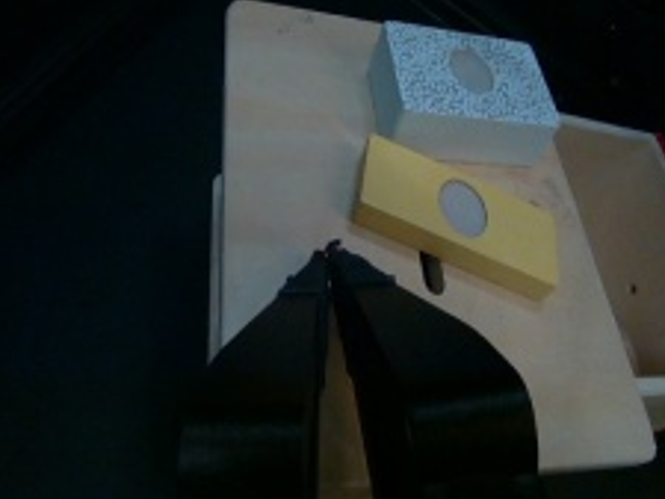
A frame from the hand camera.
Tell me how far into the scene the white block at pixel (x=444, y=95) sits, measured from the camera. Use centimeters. Roughly 16.5 centimeters
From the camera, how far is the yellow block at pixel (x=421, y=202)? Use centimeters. Roughly 15.6 centimeters
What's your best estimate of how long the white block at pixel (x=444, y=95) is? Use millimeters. Roughly 73 millimeters
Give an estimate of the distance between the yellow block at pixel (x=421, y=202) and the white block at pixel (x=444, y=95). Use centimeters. Roughly 3.2 centimeters
